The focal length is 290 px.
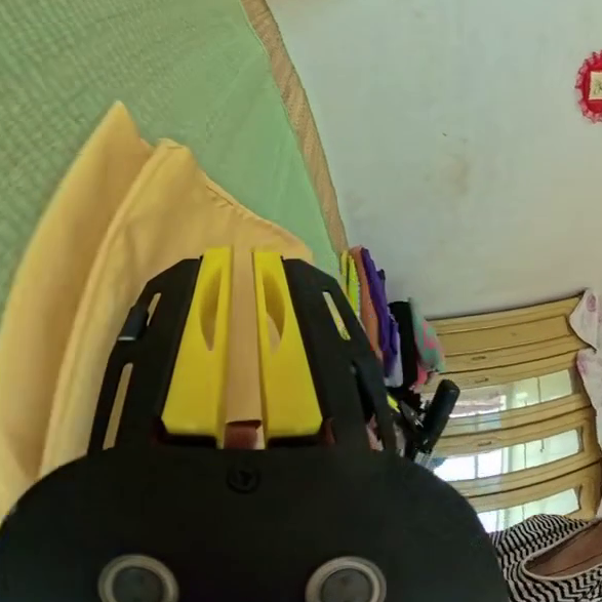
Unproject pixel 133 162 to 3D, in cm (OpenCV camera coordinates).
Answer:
(-10.7, -9.0, 15.3)

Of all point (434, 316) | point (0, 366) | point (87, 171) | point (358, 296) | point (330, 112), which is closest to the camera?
point (0, 366)

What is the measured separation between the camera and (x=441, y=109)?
0.770m

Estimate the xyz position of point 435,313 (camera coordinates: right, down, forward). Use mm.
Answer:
(993, 106, 2048)

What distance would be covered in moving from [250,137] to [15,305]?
1.209ft

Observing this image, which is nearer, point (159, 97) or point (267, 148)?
point (159, 97)

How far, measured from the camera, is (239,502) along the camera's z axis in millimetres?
48

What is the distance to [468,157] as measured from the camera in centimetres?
92.6

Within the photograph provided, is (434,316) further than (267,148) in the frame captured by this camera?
Yes

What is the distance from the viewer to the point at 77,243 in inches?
4.59

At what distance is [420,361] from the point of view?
1.467 metres

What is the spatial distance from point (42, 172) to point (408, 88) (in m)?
0.979

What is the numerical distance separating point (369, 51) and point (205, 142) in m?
0.725

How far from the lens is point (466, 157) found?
929 millimetres

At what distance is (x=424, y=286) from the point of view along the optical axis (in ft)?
5.706

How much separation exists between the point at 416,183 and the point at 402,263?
1.782ft

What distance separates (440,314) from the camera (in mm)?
2068

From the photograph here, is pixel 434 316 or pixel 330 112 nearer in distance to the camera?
pixel 330 112

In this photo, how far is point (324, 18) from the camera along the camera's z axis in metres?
0.546

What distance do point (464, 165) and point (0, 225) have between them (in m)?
1.267

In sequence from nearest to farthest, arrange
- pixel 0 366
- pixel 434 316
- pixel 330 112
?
pixel 0 366
pixel 330 112
pixel 434 316

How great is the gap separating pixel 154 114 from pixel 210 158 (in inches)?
3.28

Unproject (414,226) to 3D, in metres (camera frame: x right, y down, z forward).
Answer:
(0.539, -0.331, 1.281)
